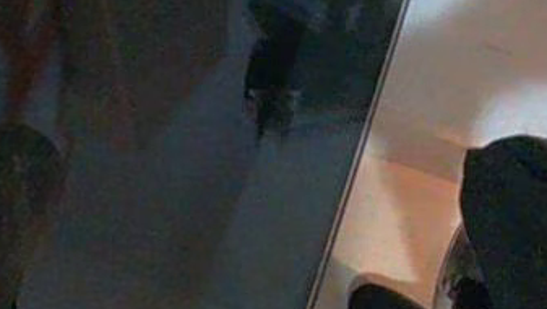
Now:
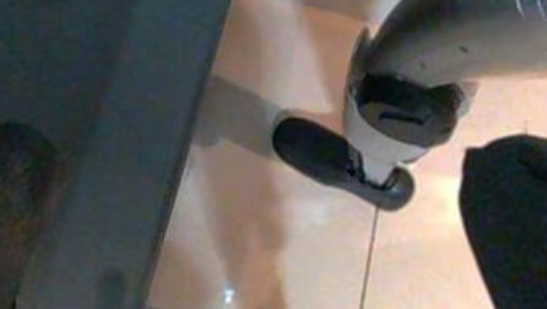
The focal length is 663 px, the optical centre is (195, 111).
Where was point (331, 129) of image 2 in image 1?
[413, 299]
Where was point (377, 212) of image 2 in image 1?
out of view
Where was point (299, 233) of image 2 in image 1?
out of view
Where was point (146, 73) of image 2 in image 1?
out of view
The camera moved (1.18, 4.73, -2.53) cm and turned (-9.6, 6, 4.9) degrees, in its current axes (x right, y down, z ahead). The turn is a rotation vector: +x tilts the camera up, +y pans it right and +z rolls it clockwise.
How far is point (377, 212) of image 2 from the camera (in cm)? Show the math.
Match in image 1: out of view, so can't triangulate
Estimated depth ≈ 82.7 cm
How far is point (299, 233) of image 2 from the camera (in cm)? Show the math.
Match in image 1: out of view, so can't triangulate
Estimated depth ≈ 81.7 cm
